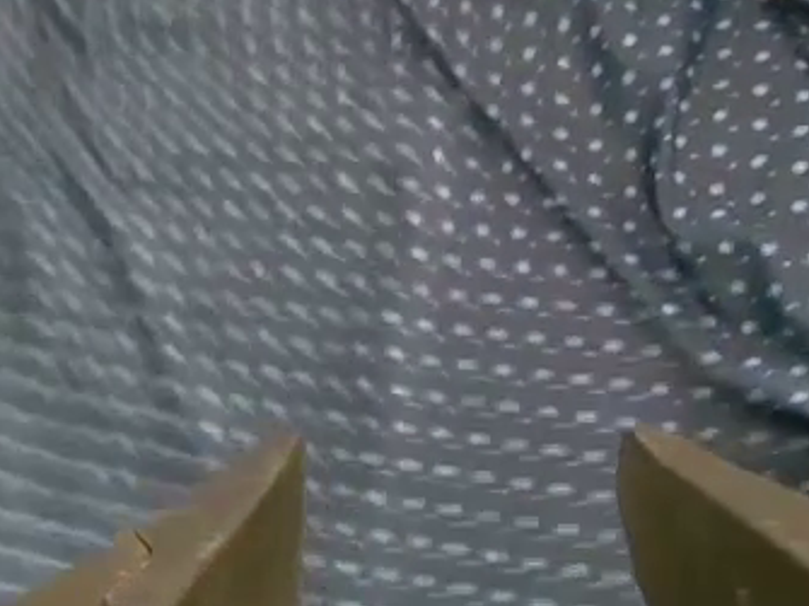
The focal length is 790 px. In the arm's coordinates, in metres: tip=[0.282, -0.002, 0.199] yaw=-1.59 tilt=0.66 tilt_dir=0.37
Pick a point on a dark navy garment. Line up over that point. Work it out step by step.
Dark navy garment: at (414, 172)
Where the gripper would land: (574, 504)
Gap right in the picture ≈ -0.061 m
Gap up in the picture ≈ 0.141 m
Picture right, in the arm's axes = (cos(yaw), sin(yaw)) = (cos(-1.59), sin(-1.59)) = (-0.019, -1.000)
Picture up, in the arm's axes = (-sin(yaw), cos(yaw)) = (1.000, -0.019)
Move = gap right * picture right + gap up * picture up = -0.061 * (-0.019, -1.000) + 0.141 * (1.000, -0.019) = (0.142, 0.058) m
Goal = tip + move = (0.282, -0.002) + (0.142, 0.058) = (0.424, 0.056) m
Distance to move = sqrt(0.142^2 + 0.058^2) = 0.153 m
Lined up to begin with (within 0.02 m)? 0.153 >= 0.02, so no
